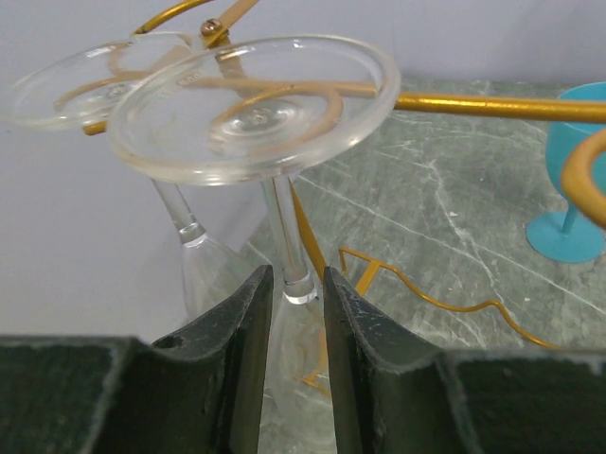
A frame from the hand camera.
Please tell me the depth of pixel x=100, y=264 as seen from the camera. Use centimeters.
~36.7 cm

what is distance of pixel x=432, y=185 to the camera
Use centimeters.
~52.5 cm

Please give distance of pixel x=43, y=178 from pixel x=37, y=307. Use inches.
~4.6 in

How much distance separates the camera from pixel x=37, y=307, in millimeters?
~325 mm

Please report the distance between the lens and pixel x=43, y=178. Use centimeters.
~30.3 cm

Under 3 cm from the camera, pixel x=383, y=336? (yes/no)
no

